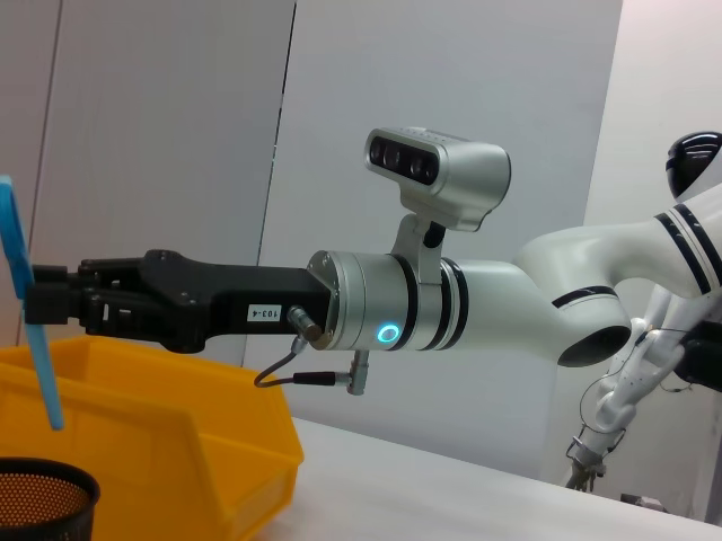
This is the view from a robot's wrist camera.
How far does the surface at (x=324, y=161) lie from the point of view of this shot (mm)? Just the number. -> 894
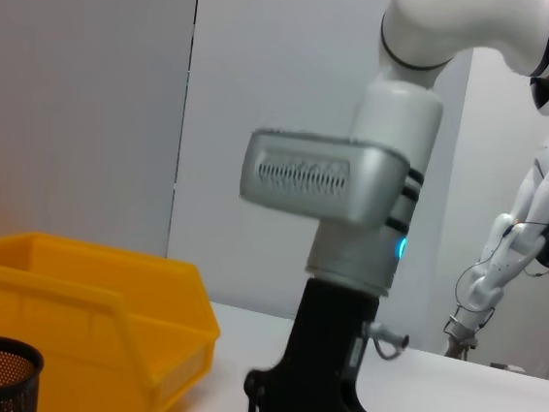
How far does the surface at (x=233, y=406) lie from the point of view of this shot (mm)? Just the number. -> 544
